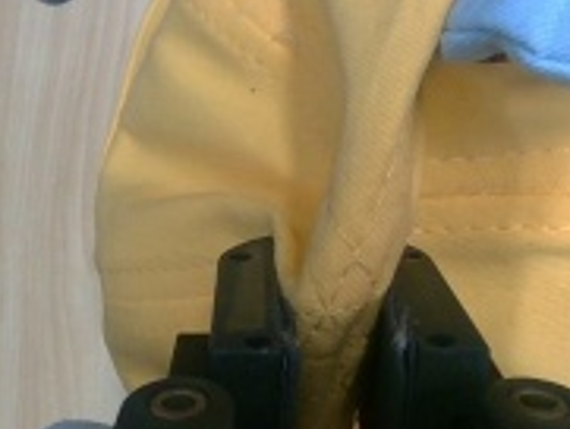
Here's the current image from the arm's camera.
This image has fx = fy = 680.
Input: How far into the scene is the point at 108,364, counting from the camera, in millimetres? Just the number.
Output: 423
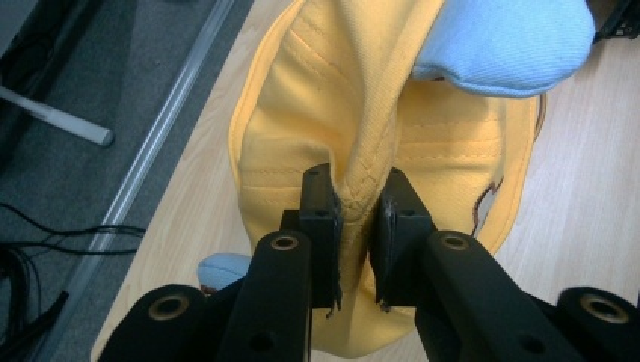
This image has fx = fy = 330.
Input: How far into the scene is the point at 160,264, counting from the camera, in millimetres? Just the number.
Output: 474
